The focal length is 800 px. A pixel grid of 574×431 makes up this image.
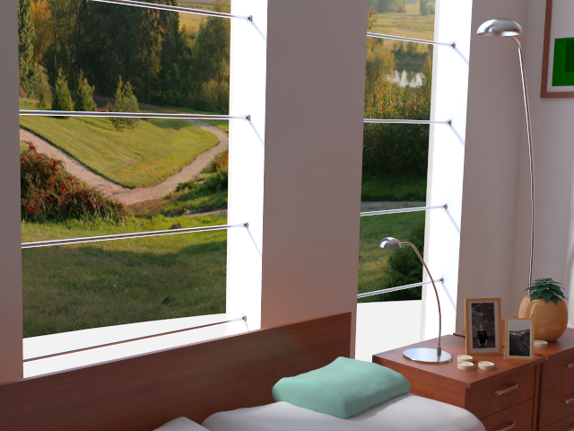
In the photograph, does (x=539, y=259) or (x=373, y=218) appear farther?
(x=373, y=218)

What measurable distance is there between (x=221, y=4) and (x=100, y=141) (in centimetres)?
115

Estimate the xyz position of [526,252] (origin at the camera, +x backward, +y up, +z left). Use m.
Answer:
(-3.88, -0.18, -1.14)

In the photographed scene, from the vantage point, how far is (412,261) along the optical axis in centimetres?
567

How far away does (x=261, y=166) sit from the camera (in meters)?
2.73

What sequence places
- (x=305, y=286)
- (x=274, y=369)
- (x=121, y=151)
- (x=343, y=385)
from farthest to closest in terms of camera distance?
1. (x=121, y=151)
2. (x=305, y=286)
3. (x=274, y=369)
4. (x=343, y=385)

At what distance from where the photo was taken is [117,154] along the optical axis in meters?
4.63

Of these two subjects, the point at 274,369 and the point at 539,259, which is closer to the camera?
the point at 274,369

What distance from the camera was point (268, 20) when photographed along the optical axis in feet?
8.76

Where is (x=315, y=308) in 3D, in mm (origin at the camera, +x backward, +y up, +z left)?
(-2972, -346, -104)

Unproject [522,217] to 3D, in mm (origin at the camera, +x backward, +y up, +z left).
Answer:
(-3884, -11, -1122)

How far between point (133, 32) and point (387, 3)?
1.79m

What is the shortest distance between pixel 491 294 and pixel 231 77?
5.76 feet

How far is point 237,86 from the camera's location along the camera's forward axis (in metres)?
2.79

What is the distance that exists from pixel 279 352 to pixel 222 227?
0.49 meters

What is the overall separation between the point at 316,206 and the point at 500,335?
2.55 feet

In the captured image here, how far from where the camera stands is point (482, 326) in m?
2.74

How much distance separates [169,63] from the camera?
4.76 meters

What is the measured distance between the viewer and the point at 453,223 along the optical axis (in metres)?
3.61

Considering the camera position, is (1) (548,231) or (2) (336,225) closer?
(2) (336,225)

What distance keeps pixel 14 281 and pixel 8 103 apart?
0.48 metres

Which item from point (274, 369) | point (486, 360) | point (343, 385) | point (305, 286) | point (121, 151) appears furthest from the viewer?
point (121, 151)

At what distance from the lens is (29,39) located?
4244 mm
